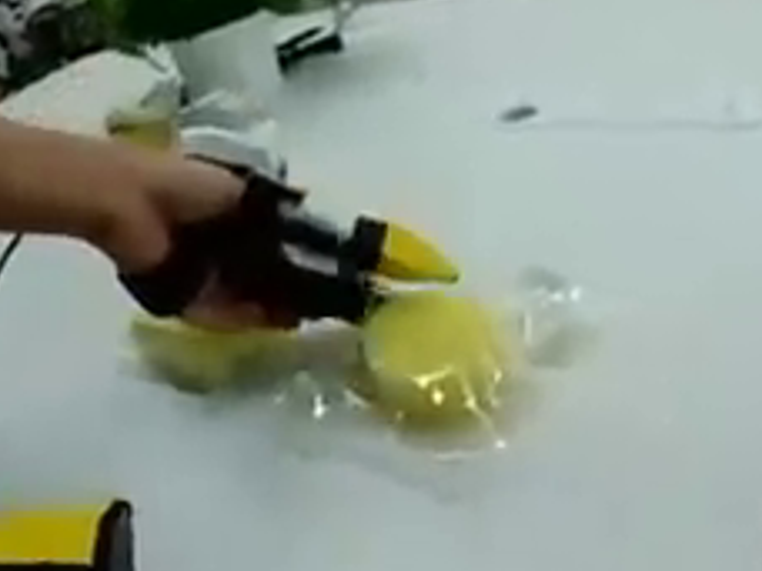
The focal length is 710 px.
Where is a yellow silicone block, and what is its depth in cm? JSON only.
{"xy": [439, 358], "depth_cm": 35.5}
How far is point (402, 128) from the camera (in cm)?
75.4
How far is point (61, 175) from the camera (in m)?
0.318
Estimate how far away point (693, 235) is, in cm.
45.9
